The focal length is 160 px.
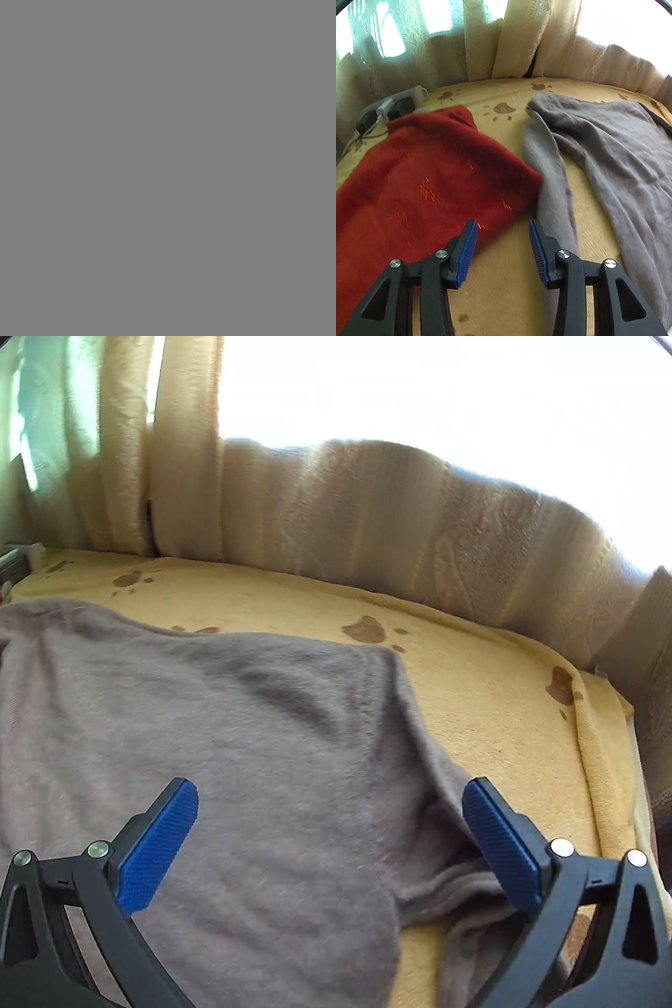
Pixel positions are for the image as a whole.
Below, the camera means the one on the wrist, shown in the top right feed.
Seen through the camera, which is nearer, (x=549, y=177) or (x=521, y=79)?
(x=549, y=177)

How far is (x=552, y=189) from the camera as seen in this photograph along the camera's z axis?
152 mm

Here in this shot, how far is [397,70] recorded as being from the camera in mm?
294

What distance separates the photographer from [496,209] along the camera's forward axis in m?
0.148

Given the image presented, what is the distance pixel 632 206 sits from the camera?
0.162 m

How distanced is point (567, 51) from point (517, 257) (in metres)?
0.463

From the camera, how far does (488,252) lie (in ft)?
0.497

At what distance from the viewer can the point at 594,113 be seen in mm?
284

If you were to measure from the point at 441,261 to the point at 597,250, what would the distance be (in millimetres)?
169

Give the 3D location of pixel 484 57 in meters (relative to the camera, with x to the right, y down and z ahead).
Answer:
(-0.047, -0.276, 0.325)

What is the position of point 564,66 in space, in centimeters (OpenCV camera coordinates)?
(16.6, -28.7, 35.8)

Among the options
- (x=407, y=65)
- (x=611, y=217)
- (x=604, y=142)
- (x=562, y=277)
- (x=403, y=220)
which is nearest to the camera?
(x=562, y=277)

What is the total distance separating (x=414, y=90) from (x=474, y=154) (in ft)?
0.970

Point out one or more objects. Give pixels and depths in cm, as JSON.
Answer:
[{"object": "yellow blanket", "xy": [509, 284], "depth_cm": 13.0}]

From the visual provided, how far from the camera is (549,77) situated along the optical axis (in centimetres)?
39.2

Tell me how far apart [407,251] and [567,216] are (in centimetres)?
15.9

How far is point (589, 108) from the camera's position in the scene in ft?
0.964

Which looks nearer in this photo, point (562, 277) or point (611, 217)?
point (562, 277)
